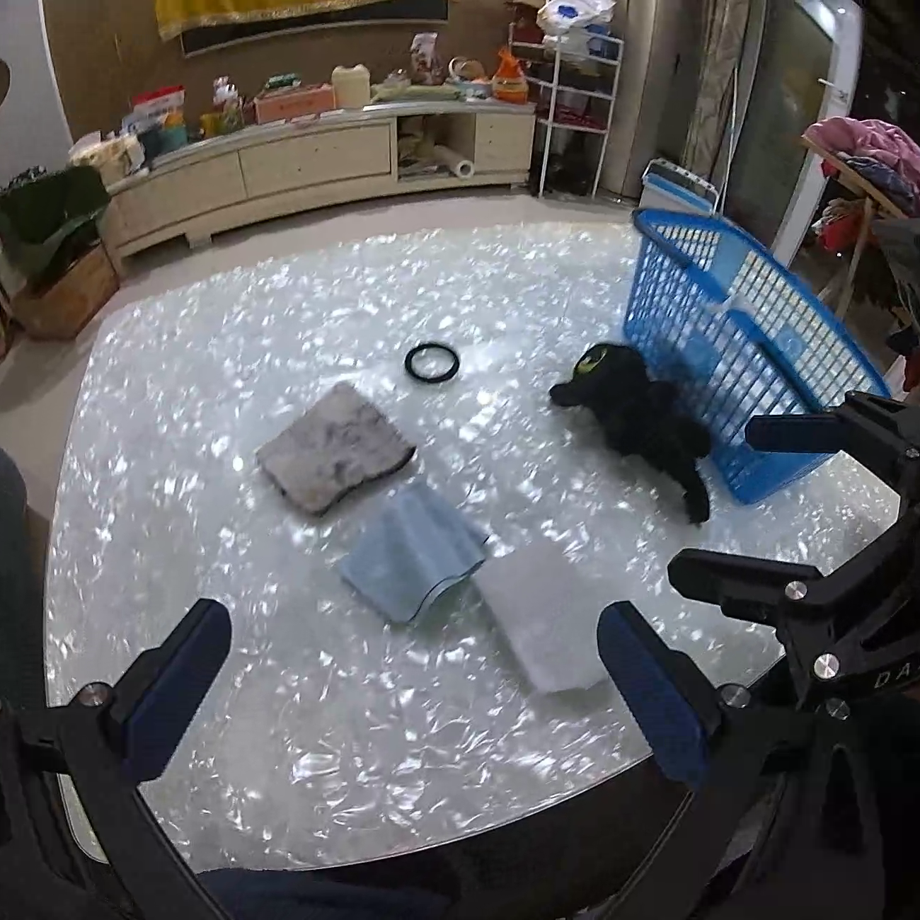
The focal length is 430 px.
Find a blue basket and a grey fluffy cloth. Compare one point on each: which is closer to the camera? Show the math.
Blue basket: at (720, 320), depth ~ 23.4 cm
Grey fluffy cloth: at (342, 445), depth ~ 30.6 cm
Comparison: 23.4 < 30.6
Answer: blue basket
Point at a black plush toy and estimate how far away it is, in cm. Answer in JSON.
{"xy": [637, 417], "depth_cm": 28.0}
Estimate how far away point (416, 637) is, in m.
0.245
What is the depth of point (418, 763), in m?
0.204
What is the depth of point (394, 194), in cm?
148.4
